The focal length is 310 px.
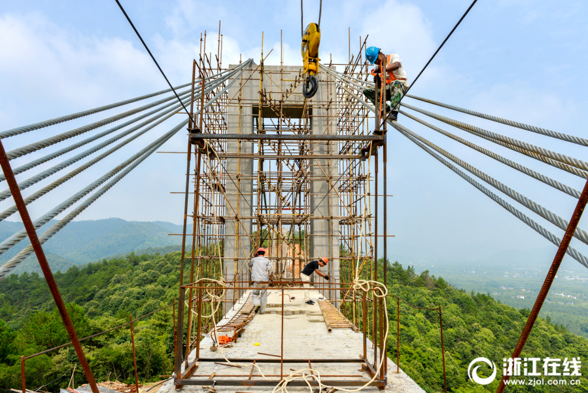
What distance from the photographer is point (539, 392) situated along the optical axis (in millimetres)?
24078

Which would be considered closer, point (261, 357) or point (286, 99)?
point (261, 357)

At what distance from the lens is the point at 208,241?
1289 centimetres

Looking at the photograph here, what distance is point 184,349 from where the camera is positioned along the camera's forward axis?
2227 cm

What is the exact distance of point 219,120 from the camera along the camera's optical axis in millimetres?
15305

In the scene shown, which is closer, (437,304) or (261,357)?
(261,357)

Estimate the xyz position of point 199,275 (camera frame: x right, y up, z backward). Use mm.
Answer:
(-3891, -3256, -12945)

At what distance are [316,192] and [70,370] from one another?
2021 cm

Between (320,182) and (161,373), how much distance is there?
18992 mm

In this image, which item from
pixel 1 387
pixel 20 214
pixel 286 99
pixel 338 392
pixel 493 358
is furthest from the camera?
pixel 493 358

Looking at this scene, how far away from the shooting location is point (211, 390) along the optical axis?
3561 millimetres

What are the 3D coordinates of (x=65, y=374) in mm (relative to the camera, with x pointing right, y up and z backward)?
(-14673, -11457, -20141)

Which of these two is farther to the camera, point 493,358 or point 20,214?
point 493,358

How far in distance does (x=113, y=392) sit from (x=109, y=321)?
27.3 meters

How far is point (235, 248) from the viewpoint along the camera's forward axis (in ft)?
40.5

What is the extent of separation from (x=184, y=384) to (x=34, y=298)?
189ft

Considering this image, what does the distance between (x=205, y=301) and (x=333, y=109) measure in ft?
32.4

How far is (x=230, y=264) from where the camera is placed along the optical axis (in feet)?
42.1

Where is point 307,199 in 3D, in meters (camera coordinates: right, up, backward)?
(0.71, -0.15, -16.23)

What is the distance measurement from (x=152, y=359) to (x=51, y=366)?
5912 millimetres

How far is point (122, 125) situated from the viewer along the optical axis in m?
3.69

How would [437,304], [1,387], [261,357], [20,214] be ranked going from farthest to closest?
[437,304], [1,387], [261,357], [20,214]

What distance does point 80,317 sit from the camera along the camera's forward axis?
26.5 m
